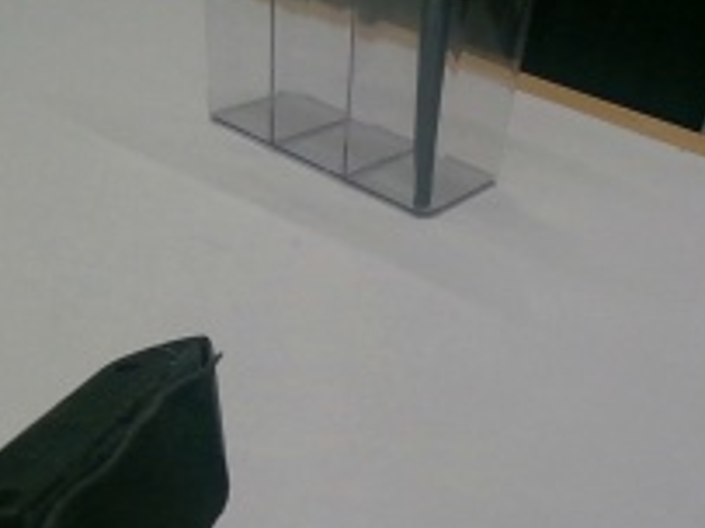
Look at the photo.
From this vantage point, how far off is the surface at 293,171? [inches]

The depth is 13.1 inches.

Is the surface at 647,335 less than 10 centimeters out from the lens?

no

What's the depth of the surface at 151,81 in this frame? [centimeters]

Roughly 40.4 centimeters from the viewpoint.

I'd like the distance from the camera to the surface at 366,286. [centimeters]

Maybe 26.5 centimeters.

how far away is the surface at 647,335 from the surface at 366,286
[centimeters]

Close to 10.0 centimeters.

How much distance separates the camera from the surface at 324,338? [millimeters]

It's 238 millimeters away.

